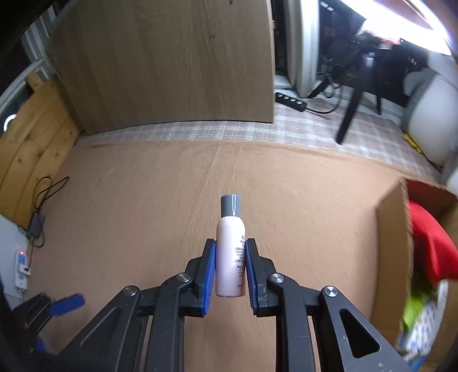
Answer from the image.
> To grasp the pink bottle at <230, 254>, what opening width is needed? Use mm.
I'd put it at 18 millimetres.
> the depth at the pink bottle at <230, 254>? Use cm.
The pink bottle at <230, 254> sits about 10.3 centimetres away.
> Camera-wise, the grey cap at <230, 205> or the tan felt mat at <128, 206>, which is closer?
Going with the grey cap.
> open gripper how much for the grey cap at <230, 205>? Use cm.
I'd estimate 1.4 centimetres.
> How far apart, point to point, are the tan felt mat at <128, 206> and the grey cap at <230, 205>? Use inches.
It comes to 7.8 inches.
